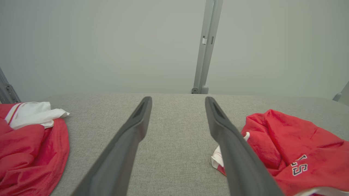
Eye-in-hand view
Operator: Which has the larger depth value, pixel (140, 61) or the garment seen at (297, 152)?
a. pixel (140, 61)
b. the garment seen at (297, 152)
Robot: a
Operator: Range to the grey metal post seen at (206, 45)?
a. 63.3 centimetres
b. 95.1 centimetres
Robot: a
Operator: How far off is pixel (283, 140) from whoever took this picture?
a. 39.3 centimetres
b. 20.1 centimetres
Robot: b
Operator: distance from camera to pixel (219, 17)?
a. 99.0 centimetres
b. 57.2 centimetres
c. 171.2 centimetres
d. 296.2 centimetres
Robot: b
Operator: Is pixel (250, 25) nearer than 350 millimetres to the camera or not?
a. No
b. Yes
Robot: a
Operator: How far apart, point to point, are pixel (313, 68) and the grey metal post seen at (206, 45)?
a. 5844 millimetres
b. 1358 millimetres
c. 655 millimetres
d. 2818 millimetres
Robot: c
